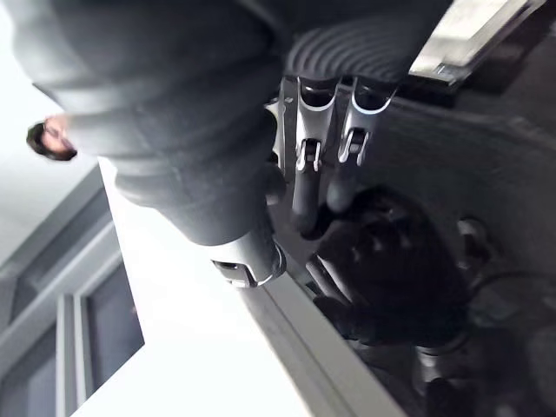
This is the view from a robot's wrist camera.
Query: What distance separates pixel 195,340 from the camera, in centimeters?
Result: 12.1 centimeters
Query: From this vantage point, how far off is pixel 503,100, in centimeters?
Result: 16.4 centimeters
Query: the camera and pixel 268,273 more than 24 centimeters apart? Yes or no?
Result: No
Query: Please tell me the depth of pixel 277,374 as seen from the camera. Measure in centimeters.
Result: 9.4 centimeters
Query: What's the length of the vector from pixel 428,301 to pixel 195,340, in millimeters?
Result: 126 millimeters
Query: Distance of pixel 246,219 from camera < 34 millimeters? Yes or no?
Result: No
